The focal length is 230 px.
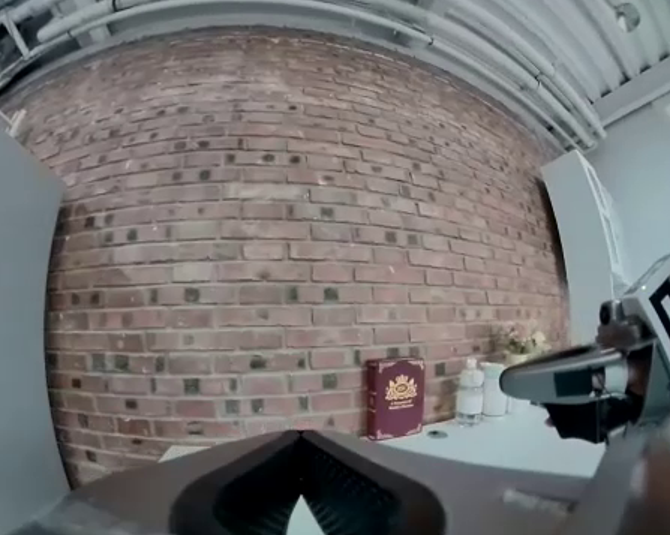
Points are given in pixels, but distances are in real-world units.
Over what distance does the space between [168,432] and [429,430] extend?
0.724 metres

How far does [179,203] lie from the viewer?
536 mm

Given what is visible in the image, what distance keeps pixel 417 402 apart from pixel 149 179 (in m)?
0.998

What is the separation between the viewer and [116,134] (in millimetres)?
524

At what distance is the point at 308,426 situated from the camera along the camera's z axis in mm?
491

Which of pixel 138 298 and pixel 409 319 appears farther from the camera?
pixel 409 319

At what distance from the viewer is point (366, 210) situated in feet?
2.291

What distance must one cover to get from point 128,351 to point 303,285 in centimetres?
49.7

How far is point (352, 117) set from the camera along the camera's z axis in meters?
0.791

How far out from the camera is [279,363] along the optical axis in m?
0.514

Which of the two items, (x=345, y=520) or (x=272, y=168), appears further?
(x=272, y=168)

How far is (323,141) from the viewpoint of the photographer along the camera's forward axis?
72.0cm

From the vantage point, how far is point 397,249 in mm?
699

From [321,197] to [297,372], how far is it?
493 mm

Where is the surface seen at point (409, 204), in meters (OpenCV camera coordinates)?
(0.247, -0.210, 0.758)

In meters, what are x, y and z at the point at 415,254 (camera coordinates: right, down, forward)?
(0.252, -0.046, 0.716)

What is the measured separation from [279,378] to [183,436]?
0.997ft

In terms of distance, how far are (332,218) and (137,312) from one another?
58.7cm

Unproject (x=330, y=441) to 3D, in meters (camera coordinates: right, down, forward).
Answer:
(0.001, 0.076, 0.082)

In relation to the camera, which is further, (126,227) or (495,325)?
(495,325)

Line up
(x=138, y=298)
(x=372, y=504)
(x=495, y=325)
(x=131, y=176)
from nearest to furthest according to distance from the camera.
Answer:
(x=372, y=504), (x=138, y=298), (x=131, y=176), (x=495, y=325)

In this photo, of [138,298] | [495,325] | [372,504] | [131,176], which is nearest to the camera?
[372,504]

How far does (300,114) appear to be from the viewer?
72.8 centimetres
